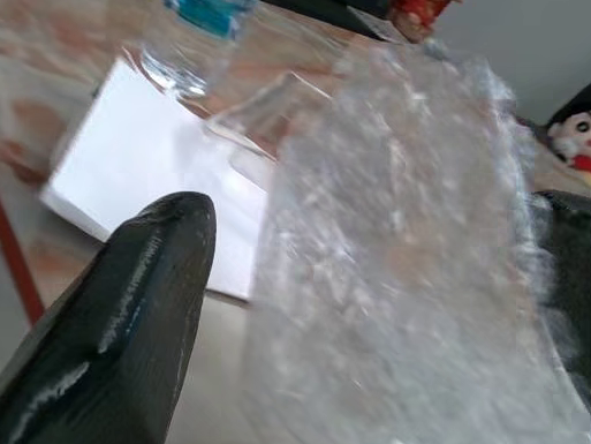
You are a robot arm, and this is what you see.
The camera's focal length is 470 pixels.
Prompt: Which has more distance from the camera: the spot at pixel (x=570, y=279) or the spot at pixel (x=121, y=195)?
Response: the spot at pixel (x=121, y=195)

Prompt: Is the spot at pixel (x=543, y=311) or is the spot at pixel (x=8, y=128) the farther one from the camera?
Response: the spot at pixel (x=8, y=128)

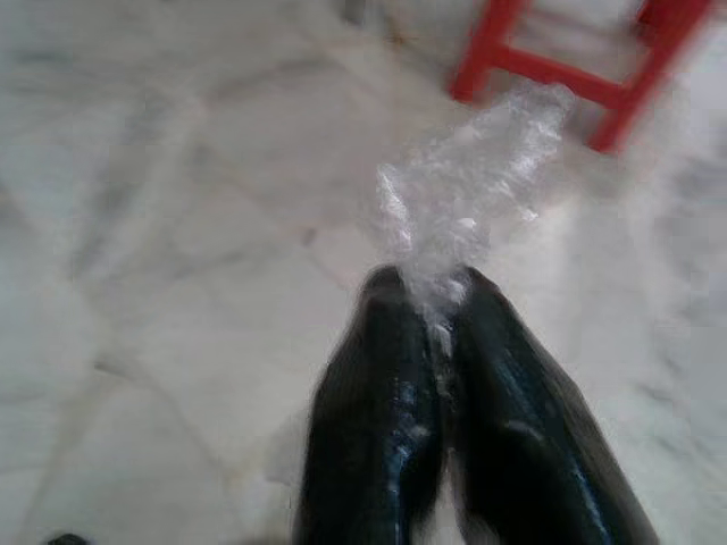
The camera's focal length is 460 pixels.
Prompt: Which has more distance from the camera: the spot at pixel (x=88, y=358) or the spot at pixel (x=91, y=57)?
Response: the spot at pixel (x=91, y=57)

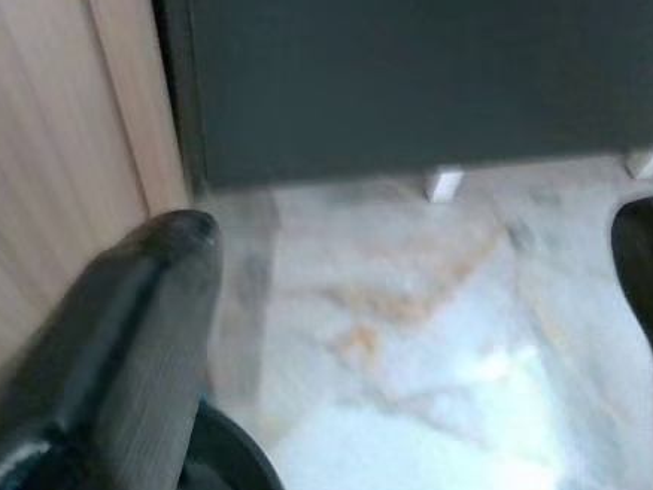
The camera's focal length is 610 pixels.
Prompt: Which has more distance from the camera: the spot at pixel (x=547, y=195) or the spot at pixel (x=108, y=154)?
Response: the spot at pixel (x=547, y=195)

